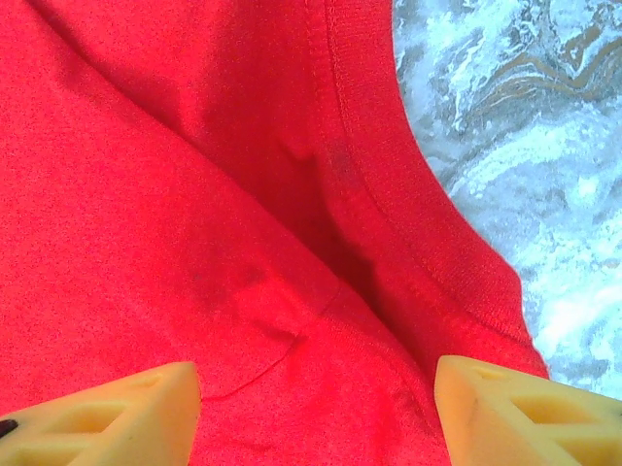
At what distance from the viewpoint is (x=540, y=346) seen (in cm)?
12.8

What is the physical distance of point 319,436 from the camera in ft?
0.406

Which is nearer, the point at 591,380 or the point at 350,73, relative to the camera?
the point at 350,73

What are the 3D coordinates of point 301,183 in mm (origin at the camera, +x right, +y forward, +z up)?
(-3, 115, 15)

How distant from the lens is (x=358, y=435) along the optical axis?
0.402 feet

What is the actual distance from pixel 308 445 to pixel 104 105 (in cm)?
12.4

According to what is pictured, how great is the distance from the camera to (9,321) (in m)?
0.127

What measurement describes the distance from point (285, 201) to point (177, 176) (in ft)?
0.106

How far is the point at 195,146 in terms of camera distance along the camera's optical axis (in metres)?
0.110

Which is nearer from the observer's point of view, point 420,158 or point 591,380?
point 420,158

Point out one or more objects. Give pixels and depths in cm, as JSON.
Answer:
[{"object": "red cloth", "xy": [194, 214], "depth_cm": 11.2}, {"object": "stitched hem", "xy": [389, 194], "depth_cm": 11.0}]

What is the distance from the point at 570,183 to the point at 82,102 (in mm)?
151

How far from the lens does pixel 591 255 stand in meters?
0.123

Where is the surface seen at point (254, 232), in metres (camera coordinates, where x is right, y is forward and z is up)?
(-0.017, 0.113, 0.000)

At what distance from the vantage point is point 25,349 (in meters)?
0.128

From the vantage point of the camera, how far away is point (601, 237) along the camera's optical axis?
12.2 centimetres

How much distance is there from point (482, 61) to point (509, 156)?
0.031 m
